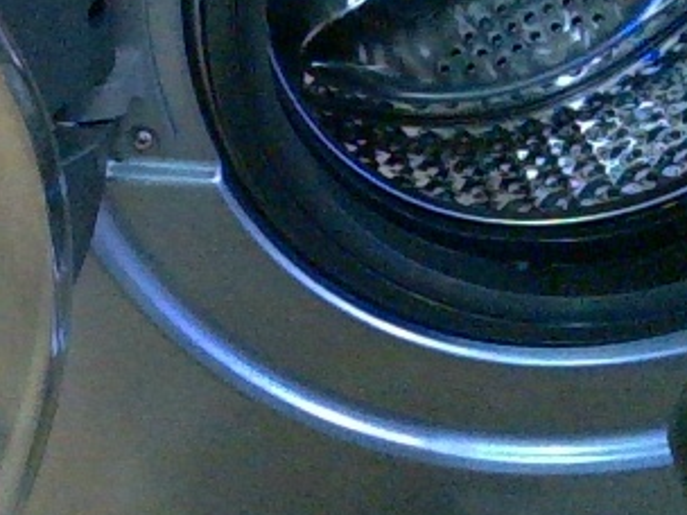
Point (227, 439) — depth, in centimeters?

I'd estimate 52.0cm.

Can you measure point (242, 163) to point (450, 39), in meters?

I'd say 0.461m.

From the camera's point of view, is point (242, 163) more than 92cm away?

No.

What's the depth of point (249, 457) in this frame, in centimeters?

About 52.9cm from the camera.

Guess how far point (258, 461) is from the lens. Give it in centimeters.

Somewhere near 53.2cm.

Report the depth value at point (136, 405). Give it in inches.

Its depth is about 19.7in.

